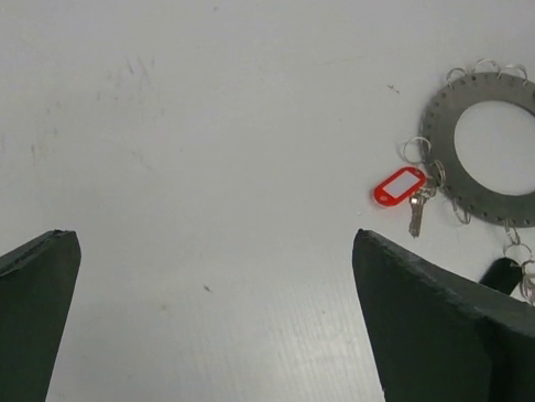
Operator: How far must you still advance to be level with the red-headed key at pixel (404, 183) in cm?
Robot: 16.4 centimeters
Operator: What's the sideways correction so the jaws line up with the red-headed key at pixel (404, 183) in cm?
Robot: right: 15.1 centimeters
